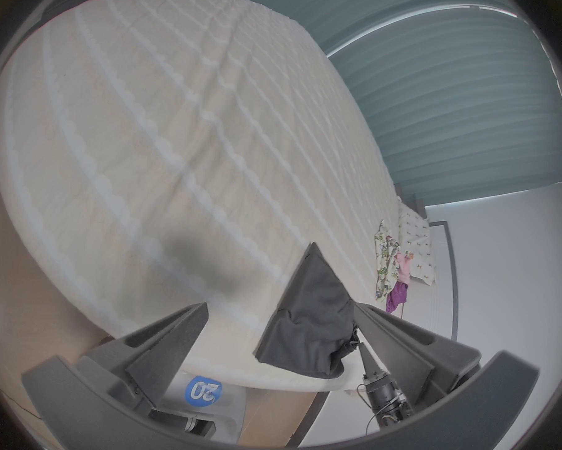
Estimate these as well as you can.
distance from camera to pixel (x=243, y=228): 20.4 centimeters
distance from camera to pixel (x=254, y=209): 21.9 centimeters
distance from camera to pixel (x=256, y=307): 19.7 centimeters
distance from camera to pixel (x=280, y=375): 20.3 centimeters
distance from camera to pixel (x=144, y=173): 12.8 centimeters
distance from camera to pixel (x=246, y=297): 19.0 centimeters
